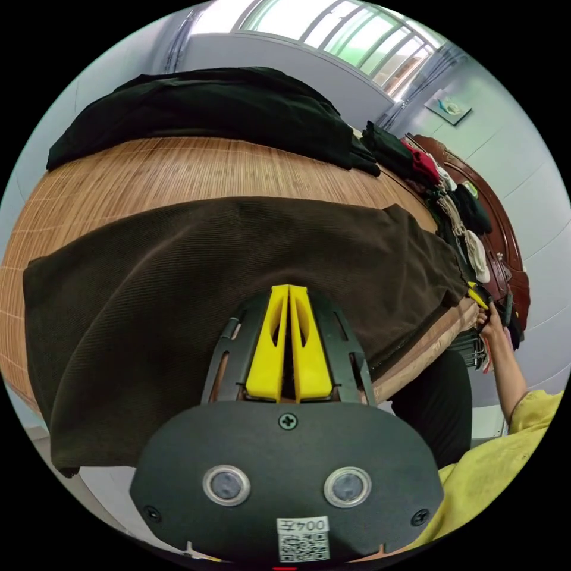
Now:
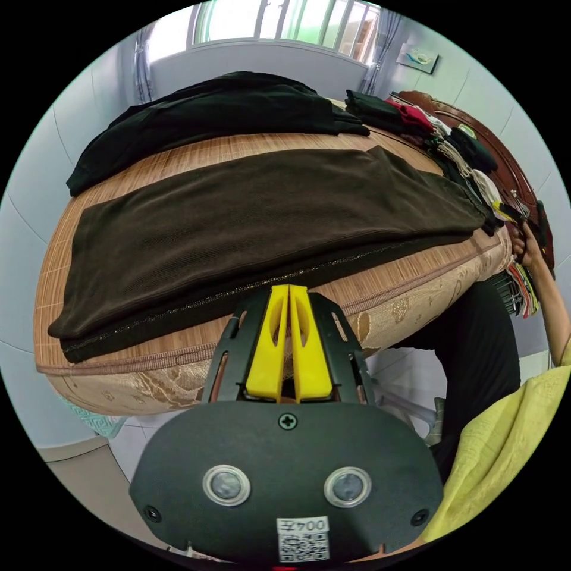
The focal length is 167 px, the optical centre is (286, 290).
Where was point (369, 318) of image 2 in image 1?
hidden
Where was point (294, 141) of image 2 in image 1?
[302, 167]
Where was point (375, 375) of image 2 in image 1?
hidden
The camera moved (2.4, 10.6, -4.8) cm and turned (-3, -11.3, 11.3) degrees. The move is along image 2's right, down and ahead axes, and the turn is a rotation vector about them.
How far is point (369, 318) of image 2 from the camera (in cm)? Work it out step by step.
Match in image 1: hidden, so can't triangulate
Depth by eye ≈ 23.5 cm
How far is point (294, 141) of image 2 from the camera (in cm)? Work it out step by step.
Match in image 1: (302, 167)
Lens distortion: too large to triangulate
Depth by eye ≈ 40.5 cm
